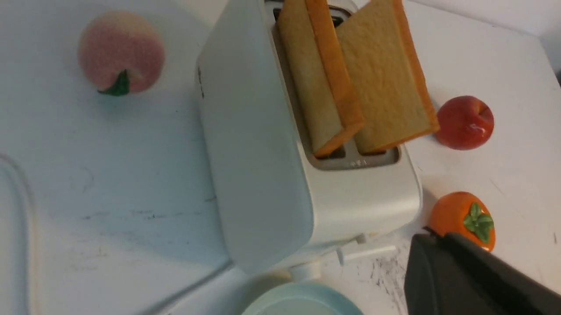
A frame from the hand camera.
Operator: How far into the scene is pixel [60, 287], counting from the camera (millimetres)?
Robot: Depth: 329 millimetres.
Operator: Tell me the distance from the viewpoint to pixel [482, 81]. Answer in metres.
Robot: 0.77 metres, roughly.
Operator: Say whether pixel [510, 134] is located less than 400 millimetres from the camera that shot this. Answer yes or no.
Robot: No.
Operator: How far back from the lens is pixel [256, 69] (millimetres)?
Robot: 318 millimetres or so.
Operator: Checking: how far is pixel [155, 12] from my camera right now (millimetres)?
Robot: Maybe 477 millimetres.
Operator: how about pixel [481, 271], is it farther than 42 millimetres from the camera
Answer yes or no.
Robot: Yes.
